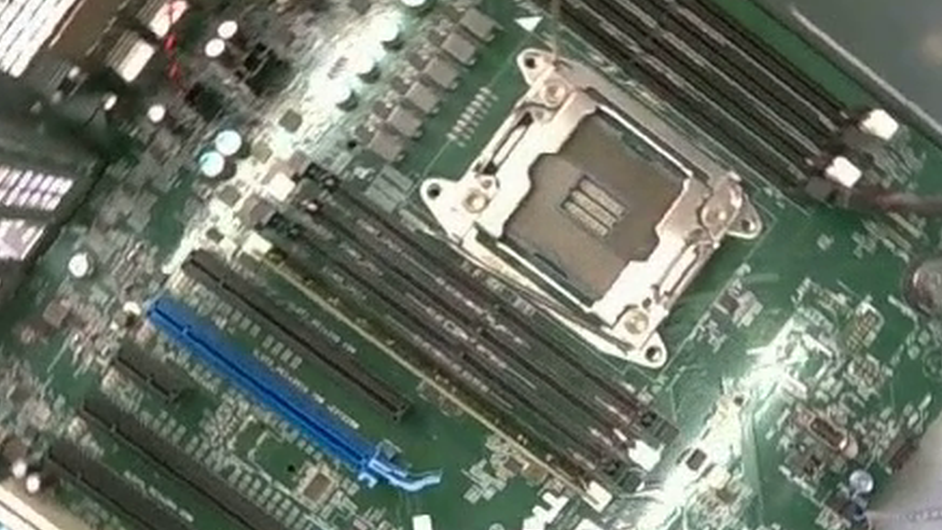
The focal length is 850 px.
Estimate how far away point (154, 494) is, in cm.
29.3
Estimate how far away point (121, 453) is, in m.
0.29
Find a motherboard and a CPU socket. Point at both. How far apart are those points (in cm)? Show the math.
Motherboard: at (462, 272), depth ≈ 28.9 cm
CPU socket: at (587, 203), depth ≈ 29.3 cm
Difference across the image ≈ 4.9 cm
Depth difference = 29.3 - 28.9 = 0.4 cm
Distance = √(difference across the image² + depth difference²) = √(4.9² + 0.4²) = 4.9 cm
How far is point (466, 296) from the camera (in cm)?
29.0
